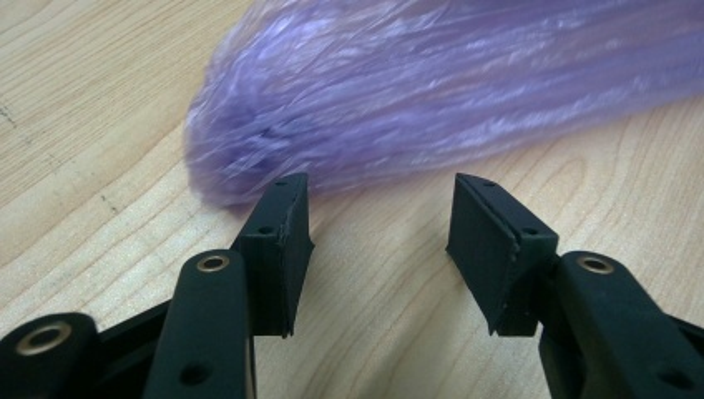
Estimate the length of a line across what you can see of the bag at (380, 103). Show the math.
Physical size ≈ 17.6 cm
Edge pixels: (193, 103), (668, 103)
Size in the image = 668 − 193 = 475 px
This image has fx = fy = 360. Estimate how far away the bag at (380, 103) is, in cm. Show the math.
Depth = focal length × physical size ÷ size in the image = 360 × 17.6 ÷ 475 = 13.3 cm
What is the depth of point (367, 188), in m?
0.119
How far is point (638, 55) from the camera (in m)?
0.145
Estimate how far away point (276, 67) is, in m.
0.133
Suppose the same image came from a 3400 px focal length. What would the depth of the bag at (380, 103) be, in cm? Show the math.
Depth = focal length × physical size ÷ size in the image = 3400 × 17.6 ÷ 475 = 126.0 cm
